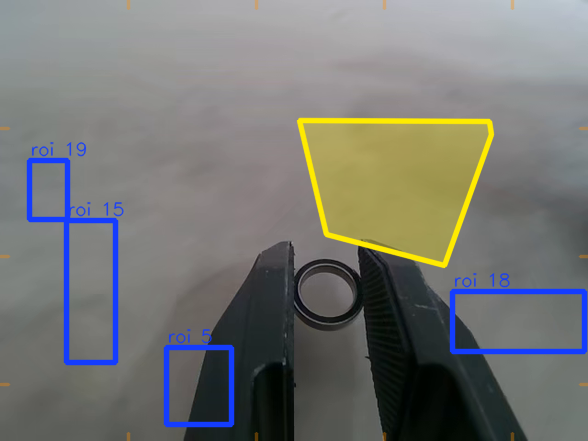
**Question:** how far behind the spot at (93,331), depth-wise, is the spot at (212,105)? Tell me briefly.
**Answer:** Approximately 0.089 metres.

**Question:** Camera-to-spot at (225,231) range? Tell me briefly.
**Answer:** It's 0.121 metres away.

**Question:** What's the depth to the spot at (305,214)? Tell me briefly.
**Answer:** Estimated at 0.131 metres.

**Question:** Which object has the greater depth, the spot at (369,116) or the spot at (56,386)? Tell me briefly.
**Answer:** That would be the spot at (369,116).

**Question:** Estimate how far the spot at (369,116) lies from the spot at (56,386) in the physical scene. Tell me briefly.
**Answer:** Best guess: 0.170 metres.

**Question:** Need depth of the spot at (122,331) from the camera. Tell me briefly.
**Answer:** I'd say 0.092 metres.

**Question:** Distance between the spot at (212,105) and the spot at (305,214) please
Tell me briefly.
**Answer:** It's about 0.087 metres.

